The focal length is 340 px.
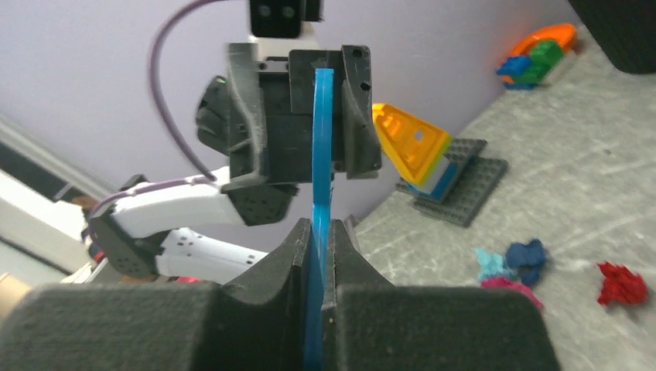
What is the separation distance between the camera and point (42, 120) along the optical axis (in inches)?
24.91

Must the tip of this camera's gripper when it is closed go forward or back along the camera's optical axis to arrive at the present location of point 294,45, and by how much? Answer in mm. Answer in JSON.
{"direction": "forward", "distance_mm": 120}

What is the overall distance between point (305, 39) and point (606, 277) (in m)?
0.355

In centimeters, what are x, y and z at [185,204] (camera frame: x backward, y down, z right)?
(-40.1, 2.5, -17.8)

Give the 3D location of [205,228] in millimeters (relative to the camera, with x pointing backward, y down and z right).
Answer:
(-769, 102, -296)

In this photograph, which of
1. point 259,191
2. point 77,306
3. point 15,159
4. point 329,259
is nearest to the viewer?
point 77,306

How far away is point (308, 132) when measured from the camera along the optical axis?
0.248 m

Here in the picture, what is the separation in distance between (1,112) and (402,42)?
766mm

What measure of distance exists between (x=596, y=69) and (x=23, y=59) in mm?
975

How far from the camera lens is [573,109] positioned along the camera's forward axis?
51.3 centimetres

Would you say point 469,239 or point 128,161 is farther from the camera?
point 128,161

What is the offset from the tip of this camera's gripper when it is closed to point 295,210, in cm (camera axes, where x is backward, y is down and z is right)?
(-64.2, 4.4, -8.6)

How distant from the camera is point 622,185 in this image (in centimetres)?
38.4

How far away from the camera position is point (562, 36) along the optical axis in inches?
23.18

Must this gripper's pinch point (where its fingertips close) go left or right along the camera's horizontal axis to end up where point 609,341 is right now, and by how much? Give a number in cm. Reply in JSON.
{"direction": "right", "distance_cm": 25.7}

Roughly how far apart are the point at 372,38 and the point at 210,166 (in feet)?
1.377

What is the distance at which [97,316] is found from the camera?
33 mm

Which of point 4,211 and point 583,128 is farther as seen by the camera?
point 4,211

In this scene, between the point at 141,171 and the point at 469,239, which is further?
the point at 141,171

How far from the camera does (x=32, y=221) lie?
8.537 feet

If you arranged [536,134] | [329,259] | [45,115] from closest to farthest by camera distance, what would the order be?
[329,259] < [536,134] < [45,115]

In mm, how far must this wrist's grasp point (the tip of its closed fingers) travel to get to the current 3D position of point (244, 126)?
117

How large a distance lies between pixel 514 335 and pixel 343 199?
0.763 metres

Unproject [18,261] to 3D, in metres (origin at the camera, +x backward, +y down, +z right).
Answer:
(-2.608, 0.610, -2.480)

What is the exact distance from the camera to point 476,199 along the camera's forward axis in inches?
20.55

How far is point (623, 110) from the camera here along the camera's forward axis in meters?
0.448

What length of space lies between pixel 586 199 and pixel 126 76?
0.760 meters
